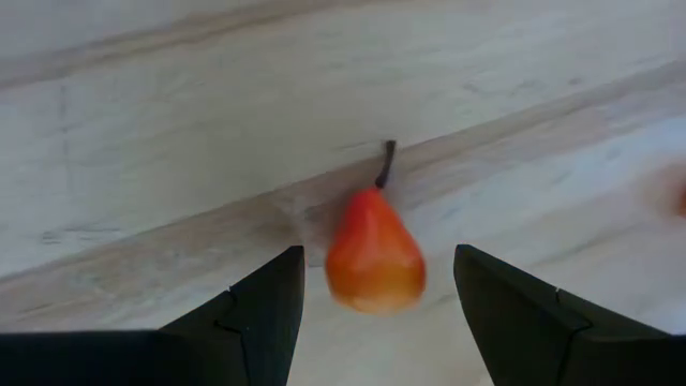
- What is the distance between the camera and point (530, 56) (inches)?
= 4.3
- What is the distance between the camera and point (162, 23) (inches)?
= 3.0
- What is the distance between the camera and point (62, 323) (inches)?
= 3.9
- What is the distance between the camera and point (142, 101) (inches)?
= 3.2
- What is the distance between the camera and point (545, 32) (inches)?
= 4.2
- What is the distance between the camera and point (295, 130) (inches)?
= 3.8
